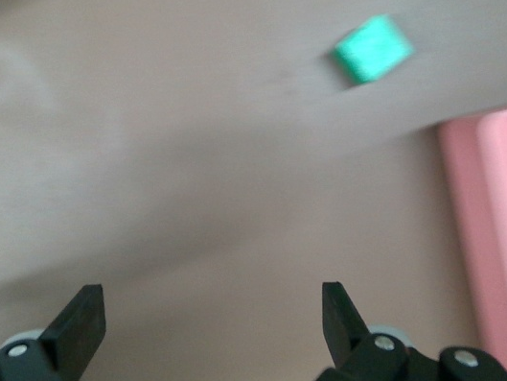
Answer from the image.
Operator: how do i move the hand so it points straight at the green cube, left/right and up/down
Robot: right: 0.145 metres; up: 0.136 metres
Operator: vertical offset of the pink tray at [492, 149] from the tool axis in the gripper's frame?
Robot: up: 0.045 metres
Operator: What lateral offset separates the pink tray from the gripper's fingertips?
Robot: right: 0.235 metres
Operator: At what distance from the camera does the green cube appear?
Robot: 0.366 metres
